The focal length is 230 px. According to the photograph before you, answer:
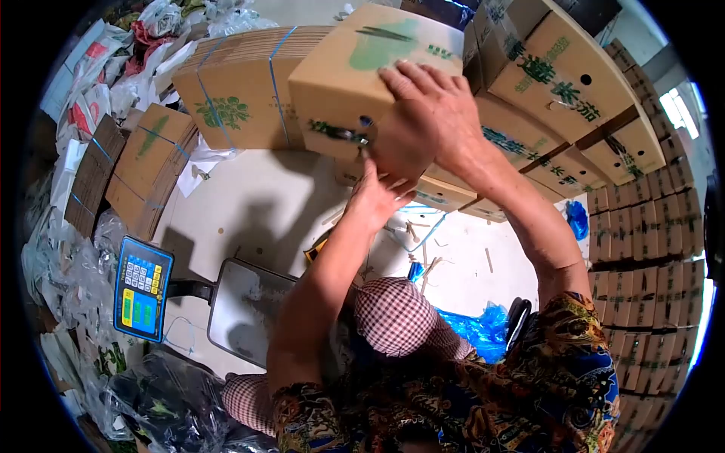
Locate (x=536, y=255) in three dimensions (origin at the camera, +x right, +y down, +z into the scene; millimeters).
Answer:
(221, 36, 246)

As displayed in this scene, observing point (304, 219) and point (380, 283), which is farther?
point (304, 219)

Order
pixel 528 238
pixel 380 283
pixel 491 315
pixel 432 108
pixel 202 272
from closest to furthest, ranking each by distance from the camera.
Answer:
pixel 432 108
pixel 528 238
pixel 380 283
pixel 202 272
pixel 491 315

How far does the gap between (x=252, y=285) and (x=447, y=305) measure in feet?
2.11

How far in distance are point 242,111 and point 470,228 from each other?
0.89 metres

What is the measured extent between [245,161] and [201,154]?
0.20 metres

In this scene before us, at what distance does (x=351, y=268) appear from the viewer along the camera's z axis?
322 mm

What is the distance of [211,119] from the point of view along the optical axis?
0.56 m

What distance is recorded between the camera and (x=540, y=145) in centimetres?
34.7

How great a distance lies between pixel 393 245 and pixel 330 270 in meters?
0.47

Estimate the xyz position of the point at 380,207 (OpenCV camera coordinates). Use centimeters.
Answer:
(1.7, -3.4, 36.0)

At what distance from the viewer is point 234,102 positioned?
1.706 feet

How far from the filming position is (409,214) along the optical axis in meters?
0.79

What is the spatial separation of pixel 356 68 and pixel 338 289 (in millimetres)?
292

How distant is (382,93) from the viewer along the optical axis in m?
0.24

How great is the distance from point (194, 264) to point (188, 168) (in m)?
0.38

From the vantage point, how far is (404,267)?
0.75 meters

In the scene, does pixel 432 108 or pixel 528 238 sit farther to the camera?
pixel 528 238

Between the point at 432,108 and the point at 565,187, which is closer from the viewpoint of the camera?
the point at 432,108

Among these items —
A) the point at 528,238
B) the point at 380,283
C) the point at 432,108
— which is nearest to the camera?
the point at 432,108

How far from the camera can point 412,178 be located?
395 mm

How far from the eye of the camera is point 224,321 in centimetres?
56.6

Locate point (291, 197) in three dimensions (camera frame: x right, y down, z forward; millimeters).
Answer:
(-267, -109, 763)
